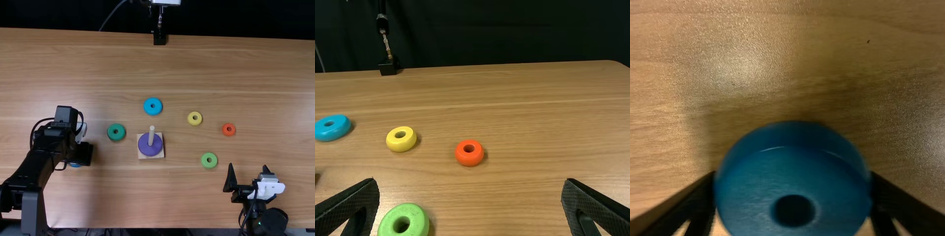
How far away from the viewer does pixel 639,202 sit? 99 mm
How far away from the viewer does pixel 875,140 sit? 85 mm
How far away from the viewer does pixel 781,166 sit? 65 mm
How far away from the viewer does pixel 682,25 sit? 66 mm
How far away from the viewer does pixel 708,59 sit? 71 mm
